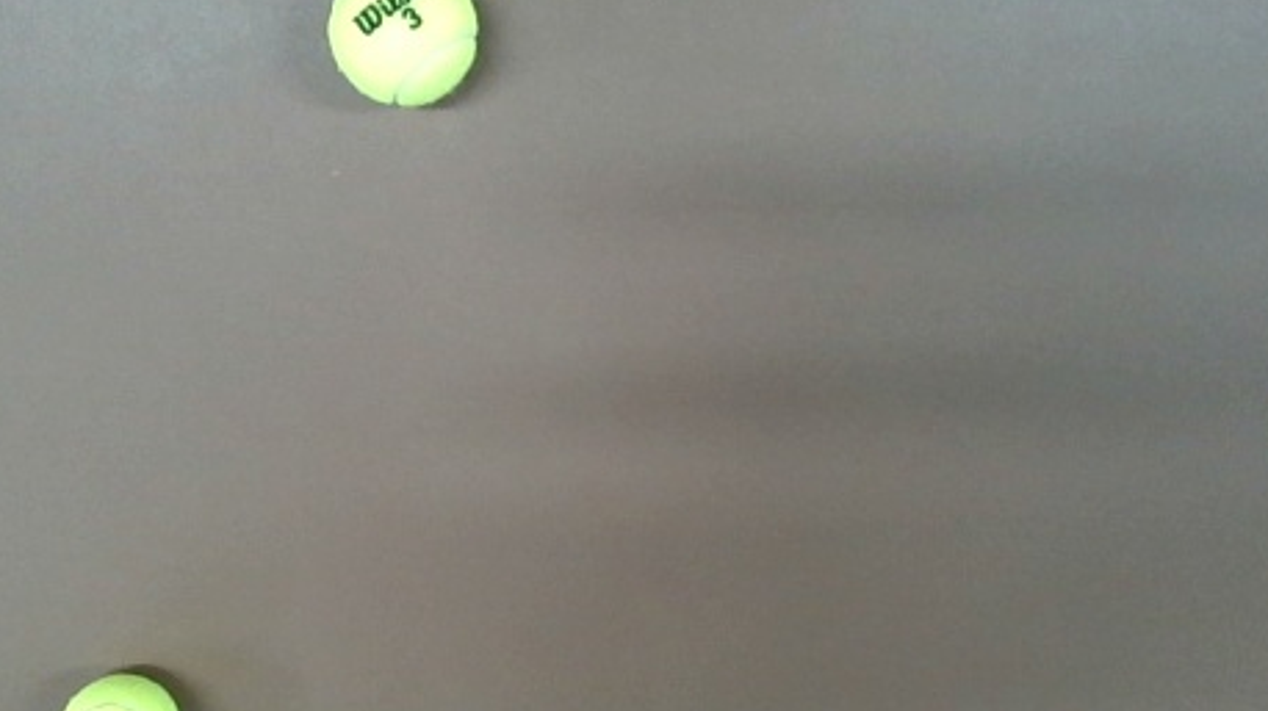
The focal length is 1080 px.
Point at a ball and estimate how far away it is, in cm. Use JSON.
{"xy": [405, 23], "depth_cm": 47.1}
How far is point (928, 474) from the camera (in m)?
0.614
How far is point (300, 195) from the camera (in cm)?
55.4
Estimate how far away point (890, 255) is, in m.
0.575
